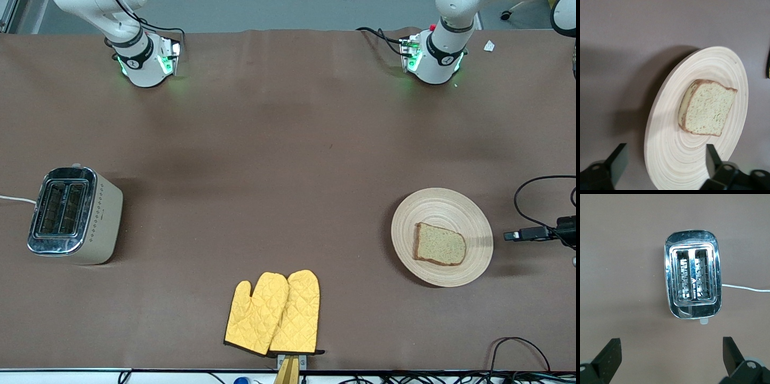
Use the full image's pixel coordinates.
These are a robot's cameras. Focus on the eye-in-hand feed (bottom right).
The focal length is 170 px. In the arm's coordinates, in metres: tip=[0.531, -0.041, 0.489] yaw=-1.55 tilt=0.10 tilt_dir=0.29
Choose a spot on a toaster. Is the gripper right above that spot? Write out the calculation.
Toaster: at (693, 279)
Spot straight below the gripper: (682, 295)
Gap right in the picture: about 0.031 m
Gap up in the picture: about 0.047 m
Picture right, in the arm's axes = (cos(yaw), sin(yaw)) = (cos(-1.55), sin(-1.55)) = (0.021, -1.000)
Picture up, in the arm's axes = (-sin(yaw), cos(yaw)) = (1.000, 0.021)
Move = gap right * picture right + gap up * picture up = 0.031 * (0.021, -1.000) + 0.047 * (1.000, 0.021) = (0.048, -0.030) m
Goal = tip + move = (0.531, -0.041) + (0.048, -0.030) = (0.579, -0.071) m
Distance to move = sqrt(0.048^2 + (-0.030)^2) = 0.057 m
Lined up (within 0.02 m)? 0.057 >= 0.02, so no
